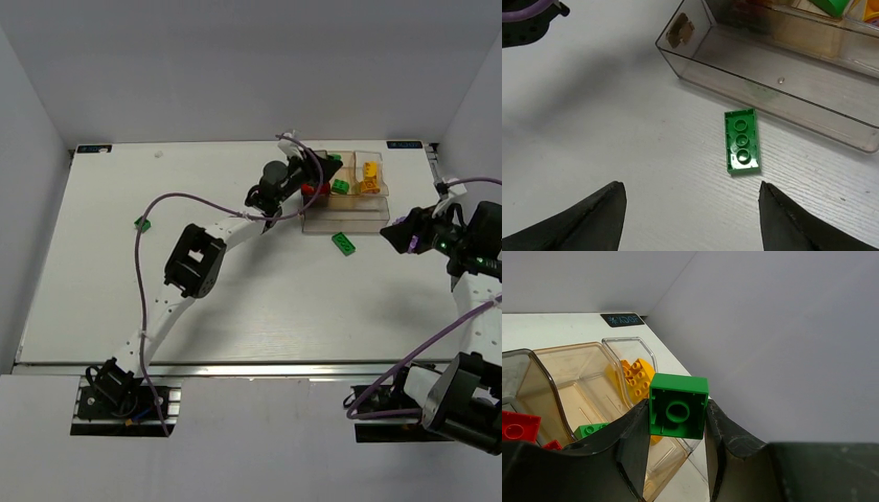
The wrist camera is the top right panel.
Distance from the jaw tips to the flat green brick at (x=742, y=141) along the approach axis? Something like 0.151 m.
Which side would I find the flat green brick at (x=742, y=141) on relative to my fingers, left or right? Easy: right.
